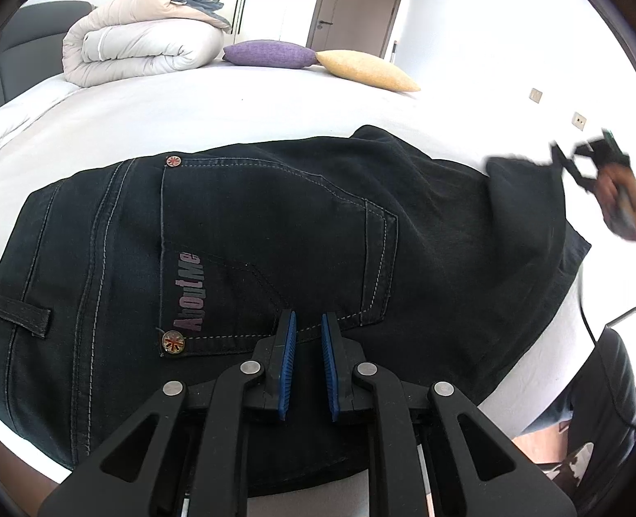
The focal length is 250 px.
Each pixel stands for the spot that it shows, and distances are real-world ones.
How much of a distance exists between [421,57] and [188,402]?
302.4 cm

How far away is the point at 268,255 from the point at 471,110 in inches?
81.02

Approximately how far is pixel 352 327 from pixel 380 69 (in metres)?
1.016

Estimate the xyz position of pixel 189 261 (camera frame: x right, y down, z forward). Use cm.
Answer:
(-7.1, 0.2, 12.7)

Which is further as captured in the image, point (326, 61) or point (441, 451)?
point (326, 61)

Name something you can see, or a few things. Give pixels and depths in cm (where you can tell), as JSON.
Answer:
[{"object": "brown door", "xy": [348, 19]}, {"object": "purple cushion", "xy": [269, 53], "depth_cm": 76.1}, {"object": "yellow cushion", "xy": [368, 70], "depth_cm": 76.4}]

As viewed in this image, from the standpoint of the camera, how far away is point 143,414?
0.050m

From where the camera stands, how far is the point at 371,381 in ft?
0.237

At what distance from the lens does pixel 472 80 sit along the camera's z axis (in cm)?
133.4

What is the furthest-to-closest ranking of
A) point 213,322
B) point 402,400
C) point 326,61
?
point 326,61
point 213,322
point 402,400

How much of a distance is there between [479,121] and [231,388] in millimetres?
2030

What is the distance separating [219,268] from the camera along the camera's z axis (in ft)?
0.434

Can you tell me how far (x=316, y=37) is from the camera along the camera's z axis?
235.6 cm

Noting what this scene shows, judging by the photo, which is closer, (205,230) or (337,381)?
(337,381)

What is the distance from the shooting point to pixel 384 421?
0.055 m

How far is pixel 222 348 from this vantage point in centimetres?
11.3

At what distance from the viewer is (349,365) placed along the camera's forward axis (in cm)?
8.4

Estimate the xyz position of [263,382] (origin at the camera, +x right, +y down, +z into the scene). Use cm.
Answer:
(-1.7, 4.1, 7.5)
